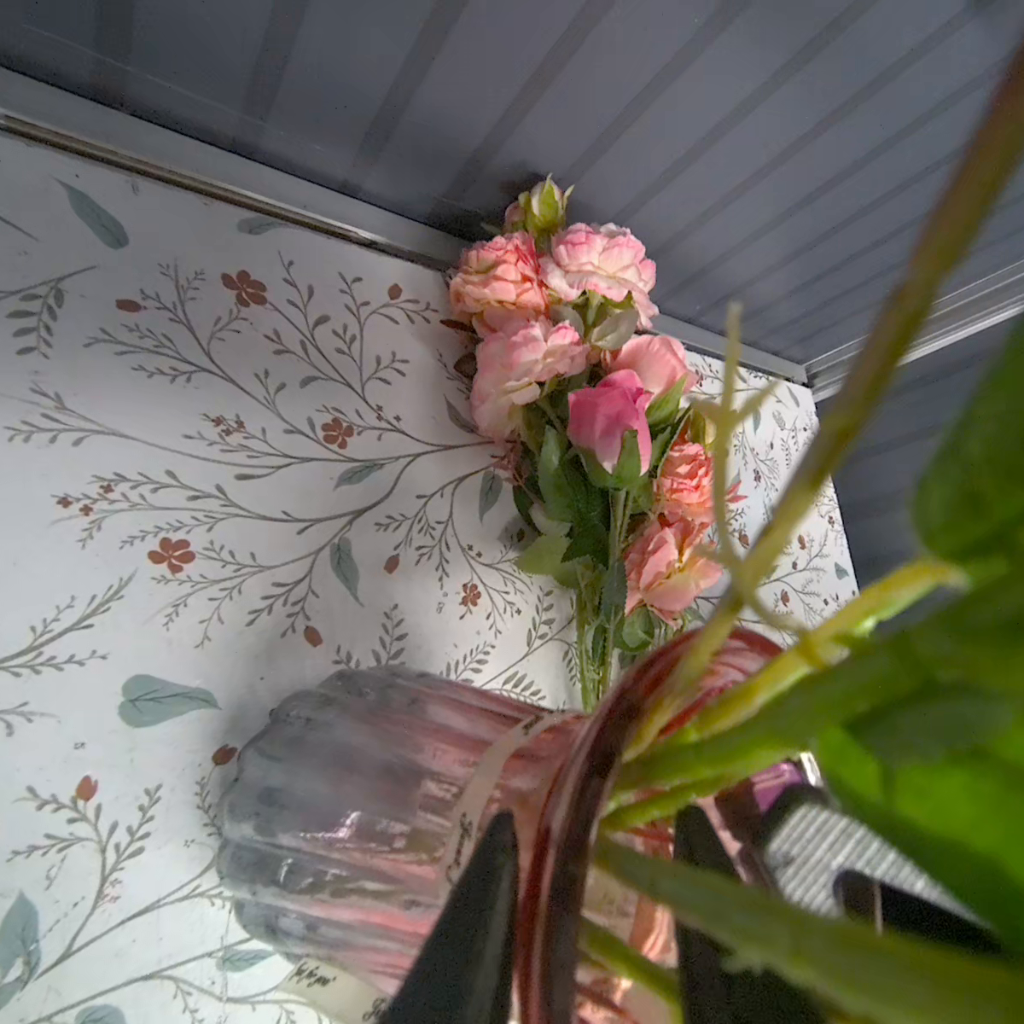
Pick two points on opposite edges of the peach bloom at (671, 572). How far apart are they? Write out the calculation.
Actual size ≈ 5.6 cm
Edge pixels: (662, 617), (682, 521)
Size in pixels = sqrt((682 - 662)^2 + (617 - 521)^2) = 98 px
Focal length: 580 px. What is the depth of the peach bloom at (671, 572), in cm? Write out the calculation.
Depth = focal length * actual size / size in pixels = 580 * 5.6 / 98 = 33.1 cm
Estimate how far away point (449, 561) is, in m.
0.321
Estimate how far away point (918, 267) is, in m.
0.068
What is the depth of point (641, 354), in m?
0.353
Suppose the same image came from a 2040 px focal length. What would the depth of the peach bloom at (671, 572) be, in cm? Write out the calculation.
Depth = focal length * actual size / size in pixels = 2040 * 5.6 / 98 = 116.6 cm
